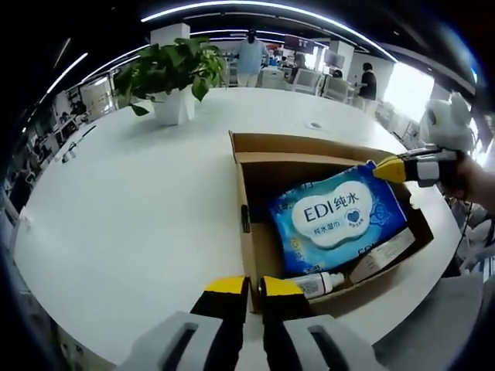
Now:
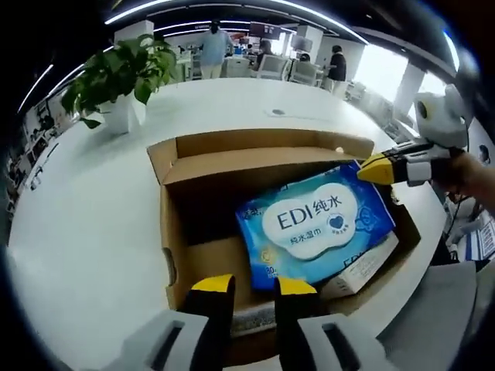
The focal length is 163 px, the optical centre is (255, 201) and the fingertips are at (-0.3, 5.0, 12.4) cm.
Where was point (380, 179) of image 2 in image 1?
[392, 177]
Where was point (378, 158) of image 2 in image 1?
[392, 159]
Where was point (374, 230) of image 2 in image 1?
[386, 224]
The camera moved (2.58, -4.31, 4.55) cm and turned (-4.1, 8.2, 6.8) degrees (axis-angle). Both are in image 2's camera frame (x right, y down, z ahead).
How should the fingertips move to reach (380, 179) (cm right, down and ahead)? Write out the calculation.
In image 1: (392, 177)
Lens distortion: too large to triangulate
Estimated depth: about 14.7 cm
Right of the camera: about 14.5 cm
Down from the camera: about -2.6 cm
Offset = (right, down, depth) - fingertips = (14.5, -2.6, 14.7) - (-0.3, 5.0, 12.4) = (14.8, -7.6, 2.3) cm
Between the fingers? no
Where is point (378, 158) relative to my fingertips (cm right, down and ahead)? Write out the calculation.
In image 1: (392, 159)
Lens distortion: too large to triangulate
Estimated depth: about 15.0 cm
Right of the camera: about 14.9 cm
Down from the camera: about -5.2 cm
Offset = (right, down, depth) - fingertips = (14.9, -5.2, 15.0) - (-0.3, 5.0, 12.4) = (15.2, -10.2, 2.6) cm
Between the fingers? no
